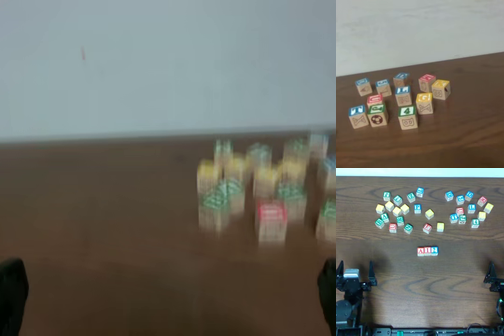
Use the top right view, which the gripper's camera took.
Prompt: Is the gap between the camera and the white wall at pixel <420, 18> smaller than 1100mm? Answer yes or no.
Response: Yes

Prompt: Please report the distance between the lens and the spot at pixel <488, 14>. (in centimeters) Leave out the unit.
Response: 56.7

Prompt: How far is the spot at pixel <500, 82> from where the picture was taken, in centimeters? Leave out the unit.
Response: 46.8

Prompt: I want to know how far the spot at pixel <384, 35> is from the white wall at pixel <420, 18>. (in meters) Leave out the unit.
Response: 0.110

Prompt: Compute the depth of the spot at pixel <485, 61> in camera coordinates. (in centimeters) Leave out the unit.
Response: 57.5

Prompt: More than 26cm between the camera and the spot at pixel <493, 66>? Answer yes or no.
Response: Yes

